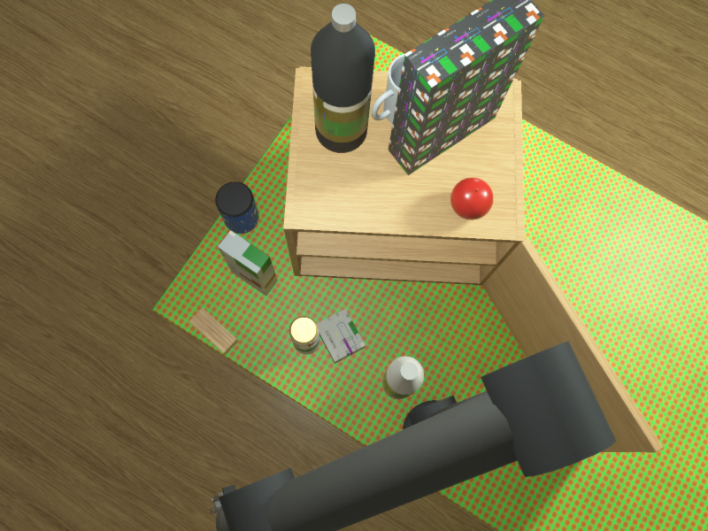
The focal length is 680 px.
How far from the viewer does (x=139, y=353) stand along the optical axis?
206.5 cm

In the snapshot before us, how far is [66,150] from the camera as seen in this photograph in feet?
7.335

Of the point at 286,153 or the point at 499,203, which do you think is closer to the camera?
the point at 499,203

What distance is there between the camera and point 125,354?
81.21 inches

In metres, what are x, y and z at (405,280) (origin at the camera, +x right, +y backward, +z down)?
(0.106, -1.383, 0.032)

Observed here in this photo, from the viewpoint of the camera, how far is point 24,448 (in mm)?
1982

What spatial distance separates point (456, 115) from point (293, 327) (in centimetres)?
47.5

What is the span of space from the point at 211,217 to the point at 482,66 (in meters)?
1.438

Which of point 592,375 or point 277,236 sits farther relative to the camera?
point 277,236

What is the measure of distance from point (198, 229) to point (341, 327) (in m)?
1.001

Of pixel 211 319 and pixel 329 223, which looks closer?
pixel 329 223

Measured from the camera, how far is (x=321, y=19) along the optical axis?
2395 mm

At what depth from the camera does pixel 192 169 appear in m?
2.230

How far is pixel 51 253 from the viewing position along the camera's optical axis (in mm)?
2141

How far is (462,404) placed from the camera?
0.669m

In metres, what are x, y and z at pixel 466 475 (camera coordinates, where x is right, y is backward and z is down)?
(0.109, -0.652, 0.203)

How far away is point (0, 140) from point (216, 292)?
133.1 centimetres
